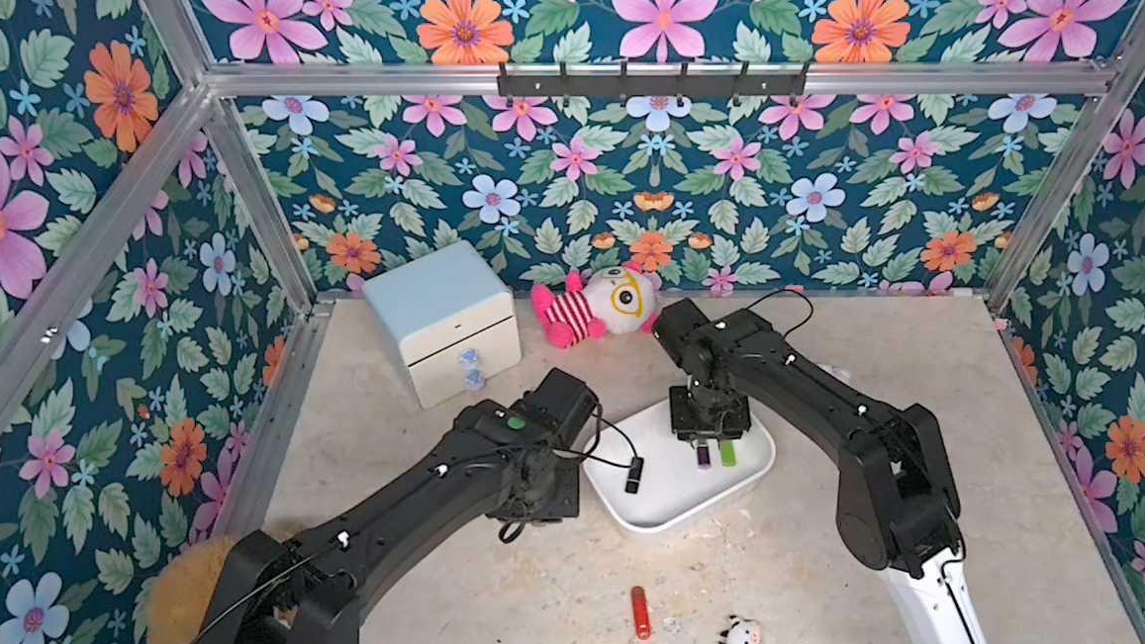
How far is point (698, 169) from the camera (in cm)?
109.3
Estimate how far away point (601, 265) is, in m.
1.214
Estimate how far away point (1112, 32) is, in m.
0.921
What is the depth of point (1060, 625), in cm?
88.1
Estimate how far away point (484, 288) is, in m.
1.025
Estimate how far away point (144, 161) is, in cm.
83.4
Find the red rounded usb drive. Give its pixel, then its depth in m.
(638, 595), 0.901 m
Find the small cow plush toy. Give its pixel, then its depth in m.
(740, 639), 0.846 m
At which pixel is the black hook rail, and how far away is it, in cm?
(679, 83), 94.2 cm
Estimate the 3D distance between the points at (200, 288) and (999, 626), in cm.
112.5
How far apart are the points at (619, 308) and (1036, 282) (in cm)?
67.8
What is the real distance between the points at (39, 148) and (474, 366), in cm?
54.4
